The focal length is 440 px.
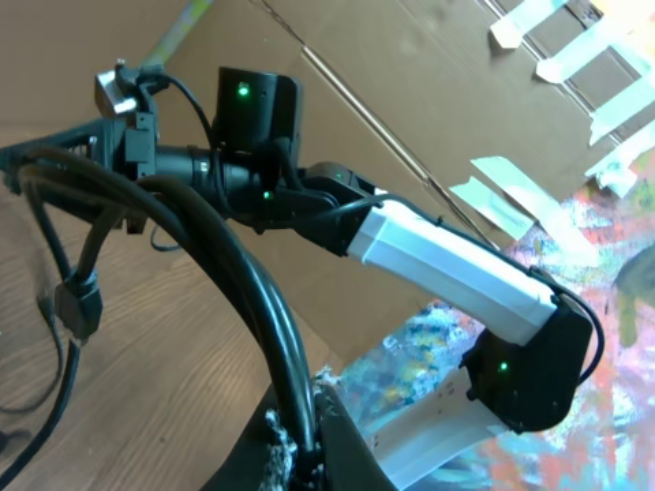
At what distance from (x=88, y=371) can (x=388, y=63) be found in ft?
2.534

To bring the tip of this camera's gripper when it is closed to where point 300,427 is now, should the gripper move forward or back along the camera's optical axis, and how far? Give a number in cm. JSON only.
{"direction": "back", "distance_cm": 2.2}

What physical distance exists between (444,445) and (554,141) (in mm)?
694

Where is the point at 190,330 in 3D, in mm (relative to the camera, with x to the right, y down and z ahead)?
(-234, 146, 746)

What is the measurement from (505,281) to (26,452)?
493 mm

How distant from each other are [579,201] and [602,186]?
48 millimetres

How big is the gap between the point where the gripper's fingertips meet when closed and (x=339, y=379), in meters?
0.999

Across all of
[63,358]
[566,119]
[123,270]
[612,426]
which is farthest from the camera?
[612,426]

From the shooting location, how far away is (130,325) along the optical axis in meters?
0.653

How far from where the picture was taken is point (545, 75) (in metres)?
0.866

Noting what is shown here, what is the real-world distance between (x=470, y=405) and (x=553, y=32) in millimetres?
753

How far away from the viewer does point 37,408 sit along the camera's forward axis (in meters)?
0.470

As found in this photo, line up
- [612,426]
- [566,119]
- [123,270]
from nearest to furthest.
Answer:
[123,270] < [566,119] < [612,426]

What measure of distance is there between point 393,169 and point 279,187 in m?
0.635

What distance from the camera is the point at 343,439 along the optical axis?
0.220ft

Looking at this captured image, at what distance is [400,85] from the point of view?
91.5cm

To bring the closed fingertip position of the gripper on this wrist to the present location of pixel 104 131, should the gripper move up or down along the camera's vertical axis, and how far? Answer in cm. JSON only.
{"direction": "up", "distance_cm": 11.7}

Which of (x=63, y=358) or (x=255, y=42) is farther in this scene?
(x=255, y=42)

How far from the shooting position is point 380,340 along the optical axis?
3.499ft

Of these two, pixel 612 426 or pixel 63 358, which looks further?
pixel 612 426

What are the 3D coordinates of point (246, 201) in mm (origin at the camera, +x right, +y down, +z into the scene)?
(-69, -37, 372)

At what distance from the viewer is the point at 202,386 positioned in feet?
2.235

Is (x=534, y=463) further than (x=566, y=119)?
Yes

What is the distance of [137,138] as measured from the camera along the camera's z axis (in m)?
0.317

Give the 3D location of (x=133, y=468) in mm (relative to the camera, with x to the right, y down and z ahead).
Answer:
(-229, 262, 507)

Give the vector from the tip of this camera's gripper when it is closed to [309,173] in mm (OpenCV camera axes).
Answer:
(-10, -92, 269)

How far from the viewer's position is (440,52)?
34.93 inches
